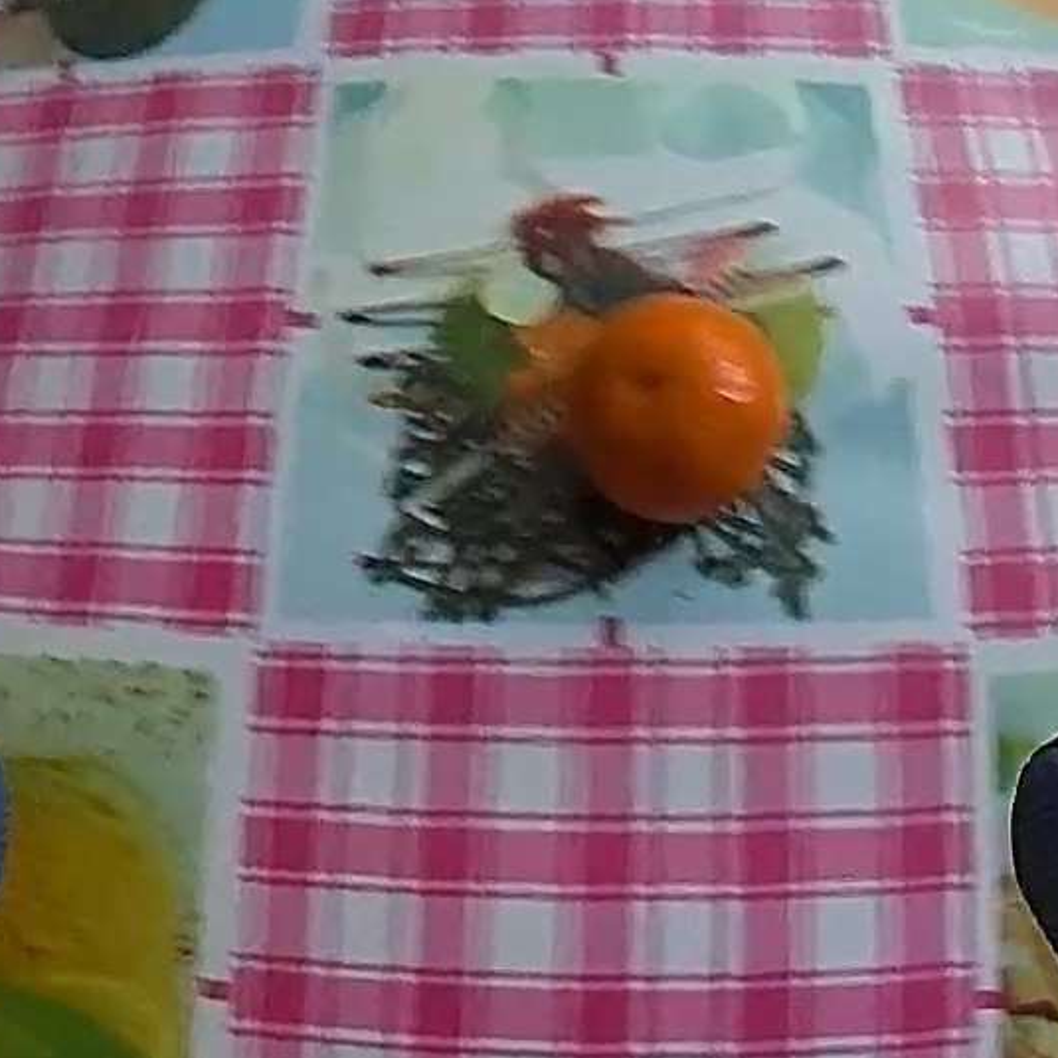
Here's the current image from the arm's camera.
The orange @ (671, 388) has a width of 3.4cm.
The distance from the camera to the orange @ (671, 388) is 18.6cm.
